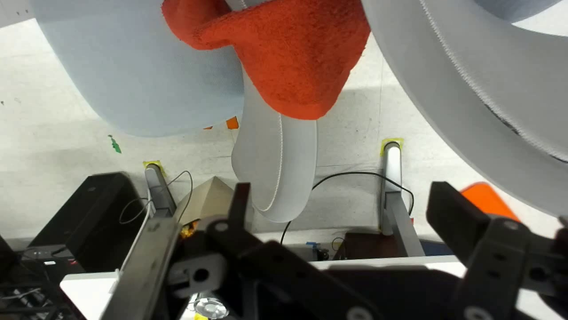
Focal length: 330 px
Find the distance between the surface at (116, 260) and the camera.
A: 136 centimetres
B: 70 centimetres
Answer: A
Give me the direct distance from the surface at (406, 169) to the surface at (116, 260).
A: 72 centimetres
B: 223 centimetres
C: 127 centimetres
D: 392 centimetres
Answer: C
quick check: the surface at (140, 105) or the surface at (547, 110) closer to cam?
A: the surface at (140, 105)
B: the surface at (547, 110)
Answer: B
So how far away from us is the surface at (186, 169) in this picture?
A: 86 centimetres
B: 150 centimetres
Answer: B
